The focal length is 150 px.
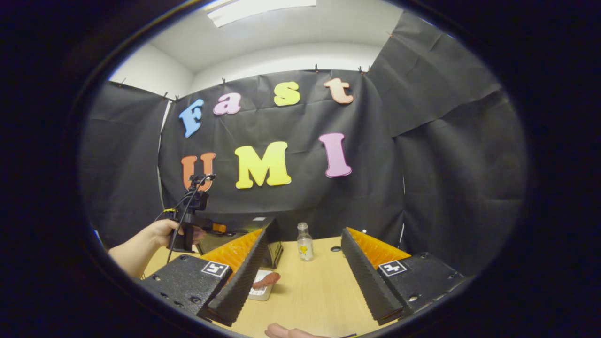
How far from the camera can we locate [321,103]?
0.942m

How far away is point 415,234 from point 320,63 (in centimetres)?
170.5

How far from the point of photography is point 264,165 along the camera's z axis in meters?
0.909

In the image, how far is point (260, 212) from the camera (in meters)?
0.865

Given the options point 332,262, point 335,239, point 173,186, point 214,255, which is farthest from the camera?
point 173,186

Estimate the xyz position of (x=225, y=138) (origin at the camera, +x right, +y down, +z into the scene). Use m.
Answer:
(-0.533, -0.265, 0.932)

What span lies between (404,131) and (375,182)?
409mm

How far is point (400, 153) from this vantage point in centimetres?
80.0

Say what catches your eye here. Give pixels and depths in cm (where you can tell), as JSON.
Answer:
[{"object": "food", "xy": [265, 280], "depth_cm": 33.8}, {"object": "desk", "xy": [319, 291]}]

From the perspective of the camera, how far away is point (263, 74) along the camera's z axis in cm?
100.0

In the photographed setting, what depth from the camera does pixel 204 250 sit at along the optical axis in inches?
18.37

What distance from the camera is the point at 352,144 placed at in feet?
2.934

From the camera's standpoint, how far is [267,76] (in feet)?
3.275

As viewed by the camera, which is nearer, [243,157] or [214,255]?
[214,255]

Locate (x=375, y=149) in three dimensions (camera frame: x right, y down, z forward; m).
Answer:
(0.471, -0.161, 0.874)

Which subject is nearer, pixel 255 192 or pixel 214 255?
pixel 214 255

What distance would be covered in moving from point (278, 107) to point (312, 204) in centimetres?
76.5

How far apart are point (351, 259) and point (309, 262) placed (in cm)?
52.8
